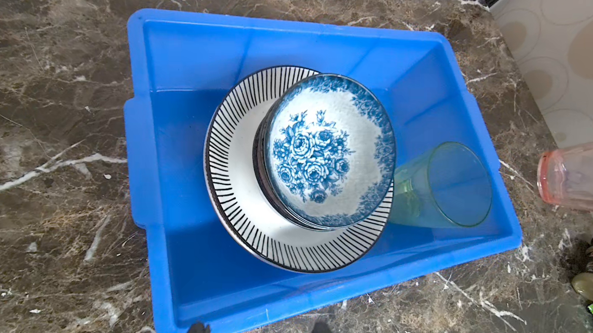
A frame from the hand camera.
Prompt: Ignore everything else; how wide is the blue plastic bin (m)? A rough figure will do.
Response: 0.24 m

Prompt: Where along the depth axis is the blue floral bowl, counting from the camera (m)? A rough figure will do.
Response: 0.28 m

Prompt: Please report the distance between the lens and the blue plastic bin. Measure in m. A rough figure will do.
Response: 0.28 m

